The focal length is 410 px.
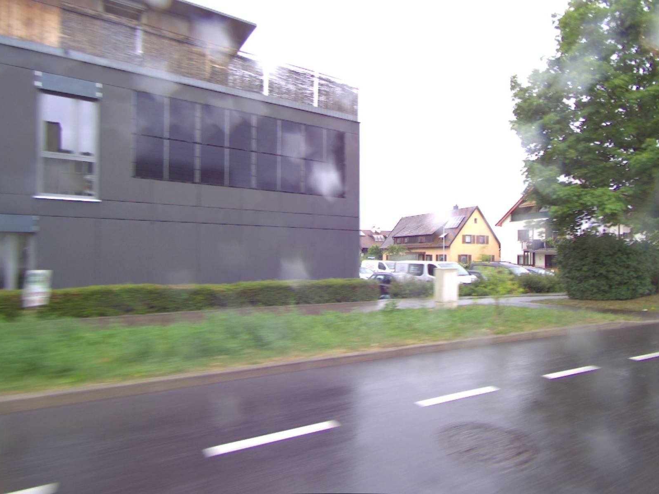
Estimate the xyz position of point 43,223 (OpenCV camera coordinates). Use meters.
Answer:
(-7.10, -0.56, 10.33)

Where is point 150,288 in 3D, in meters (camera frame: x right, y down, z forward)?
(-4.50, 1.01, 10.36)

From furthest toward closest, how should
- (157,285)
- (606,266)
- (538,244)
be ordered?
(538,244) > (606,266) > (157,285)

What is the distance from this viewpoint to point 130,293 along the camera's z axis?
1020cm

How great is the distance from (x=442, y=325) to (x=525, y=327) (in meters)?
1.50

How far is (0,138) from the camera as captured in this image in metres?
9.97

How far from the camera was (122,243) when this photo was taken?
11.3 meters

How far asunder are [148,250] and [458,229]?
4795 centimetres

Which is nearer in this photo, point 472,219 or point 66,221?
point 66,221

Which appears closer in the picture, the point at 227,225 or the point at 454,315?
the point at 454,315

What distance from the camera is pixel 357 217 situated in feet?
50.5

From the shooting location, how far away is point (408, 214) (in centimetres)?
6847

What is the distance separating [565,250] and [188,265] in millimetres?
12240

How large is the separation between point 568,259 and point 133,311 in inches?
524

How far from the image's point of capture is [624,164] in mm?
10444

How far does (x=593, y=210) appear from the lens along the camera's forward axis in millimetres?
10681

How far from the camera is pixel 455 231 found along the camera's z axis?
176 ft

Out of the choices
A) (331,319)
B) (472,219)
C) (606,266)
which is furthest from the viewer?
(472,219)

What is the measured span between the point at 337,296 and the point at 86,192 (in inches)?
304

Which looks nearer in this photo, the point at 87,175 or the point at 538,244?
the point at 87,175

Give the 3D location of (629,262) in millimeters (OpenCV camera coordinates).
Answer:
(9367, 479, 12355)

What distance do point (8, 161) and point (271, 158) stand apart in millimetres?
6793

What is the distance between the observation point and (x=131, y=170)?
11.4 metres
